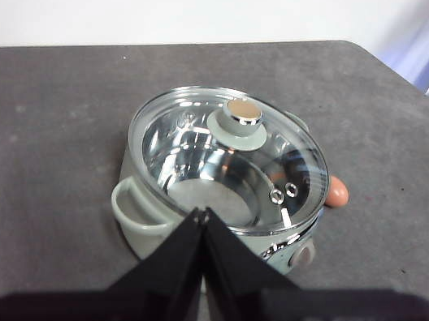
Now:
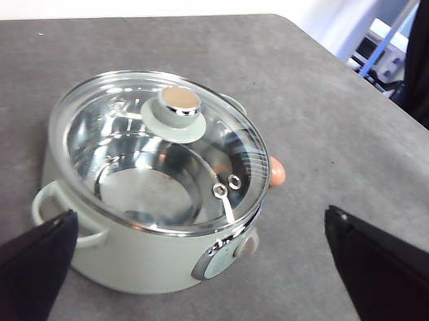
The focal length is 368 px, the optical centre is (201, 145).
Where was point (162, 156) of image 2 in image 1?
[225, 167]
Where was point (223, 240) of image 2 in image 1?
[277, 245]
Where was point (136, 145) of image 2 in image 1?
[201, 156]
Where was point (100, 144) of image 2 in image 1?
[170, 153]
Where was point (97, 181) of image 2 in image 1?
[166, 186]
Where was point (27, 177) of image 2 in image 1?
[105, 178]
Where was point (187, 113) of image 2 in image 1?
[249, 123]
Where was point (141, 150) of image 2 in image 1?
[206, 161]
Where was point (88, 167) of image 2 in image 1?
[159, 172]
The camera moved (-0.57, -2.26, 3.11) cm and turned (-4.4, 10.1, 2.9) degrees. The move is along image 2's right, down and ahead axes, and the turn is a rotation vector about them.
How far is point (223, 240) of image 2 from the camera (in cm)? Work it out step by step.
In image 1: (277, 245)
Lens distortion: small
Corrected for the turn = (277, 245) rotated by (4.4, -10.1, -2.9) degrees = (214, 211)
Shift in y = 211 − 240 = -29 px
Pixels from centre = 211 − 145 = 66 px
Depth = (focal length × move down − pixels from centre × move ahead) / shift = (368 × (-2.26) − 66 × 3.11) / (-29) = (-831.68 − 205.26) / (-29) = -1036.94 / (-29) = 35.8 cm
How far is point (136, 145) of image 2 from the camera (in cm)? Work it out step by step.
In image 1: (201, 156)
Lens distortion: small
Corrected for the turn = (201, 156) rotated by (4.4, -10.1, -2.9) degrees = (135, 129)
Shift in y = 129 − 145 = -16 px
Pixels from centre = 129 − 145 = -16 px
Depth = (focal length × move down − pixels from centre × move ahead) / shift = (368 × (-2.26) − (-16) × 3.11) / (-16) = (-831.68 − (-49.76)) / (-16) = -781.92 / (-16) = 48.9 cm
